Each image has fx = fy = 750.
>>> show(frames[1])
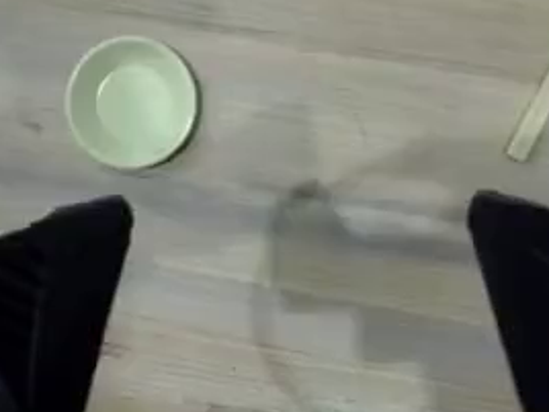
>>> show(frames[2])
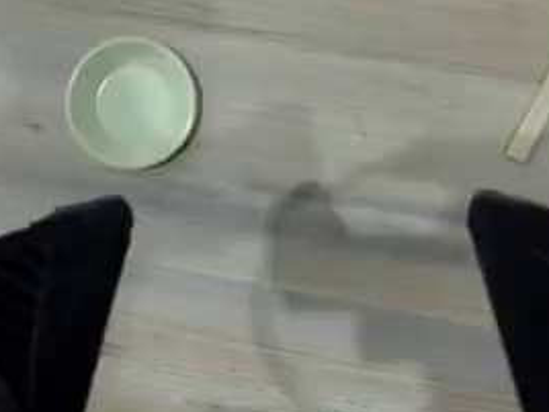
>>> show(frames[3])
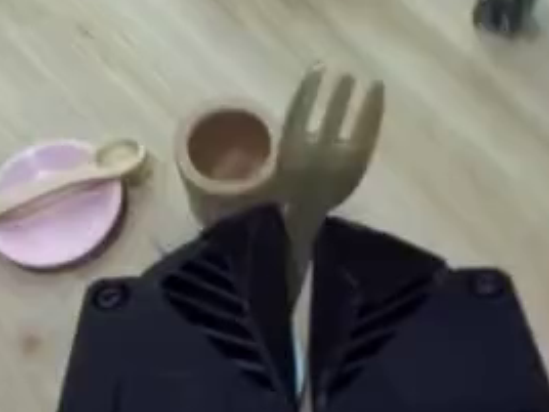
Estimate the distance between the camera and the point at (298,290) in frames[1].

Somewhere near 45.2 centimetres.

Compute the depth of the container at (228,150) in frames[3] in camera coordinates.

It's 41.8 centimetres away.

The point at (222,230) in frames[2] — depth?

45.5 centimetres or so.

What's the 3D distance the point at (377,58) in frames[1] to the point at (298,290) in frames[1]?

14.6 centimetres or so.

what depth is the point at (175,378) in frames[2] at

It's roughly 46.2 centimetres from the lens.

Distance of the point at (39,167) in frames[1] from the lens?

The depth is 46.3 centimetres.

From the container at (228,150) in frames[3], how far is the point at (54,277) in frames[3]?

I'd say 12.1 centimetres.

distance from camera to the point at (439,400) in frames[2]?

That's 44.7 centimetres.

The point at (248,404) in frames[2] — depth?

Estimated at 45.9 centimetres.

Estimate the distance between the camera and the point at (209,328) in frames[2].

I'd estimate 45.9 centimetres.

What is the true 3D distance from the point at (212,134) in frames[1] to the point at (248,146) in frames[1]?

Estimated: 2.4 centimetres.

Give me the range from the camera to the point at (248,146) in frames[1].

It's 45.0 centimetres away.

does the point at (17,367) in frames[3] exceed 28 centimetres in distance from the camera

yes

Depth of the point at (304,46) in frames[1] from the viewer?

Maybe 44.4 centimetres.

